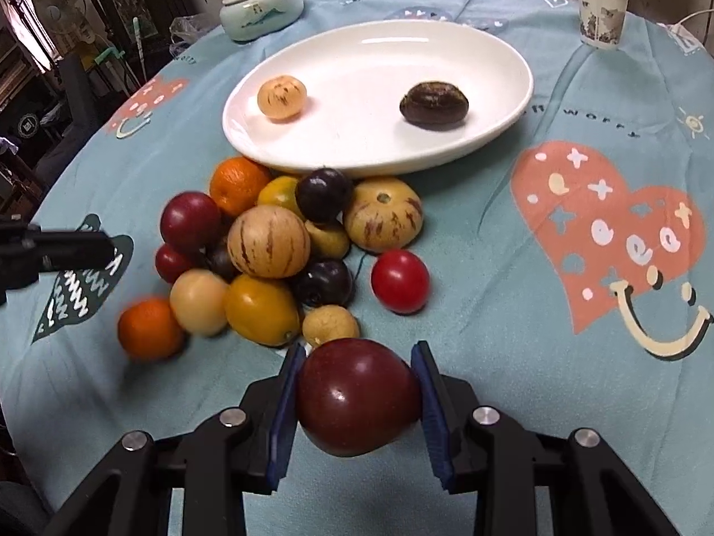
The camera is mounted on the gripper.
If the paper cup were shoved to the left across the picture, would it head toward the middle or the edge? Format: JSON
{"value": "the middle"}
To stretch a string straight from the camera to one object, which needs the longer string, the tan round fruit at (270, 243) or the paper cup? Format: JSON
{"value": "the paper cup"}
With equal real widths, which would appear wider in the image: the paper cup or the tan round fruit at (270, 243)? Format: JSON
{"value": "the tan round fruit"}
Which is horizontally closer to the left edge of the image, the paper cup or the tan round fruit at (270, 243)? Format: JSON
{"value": "the tan round fruit"}
A vertical line starts at the photo's centre and slides sideways. To cross the light blue patterned cloth at (644, 164) before reaching a side edge, which way should it slide, left or right? Format: JSON
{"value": "right"}
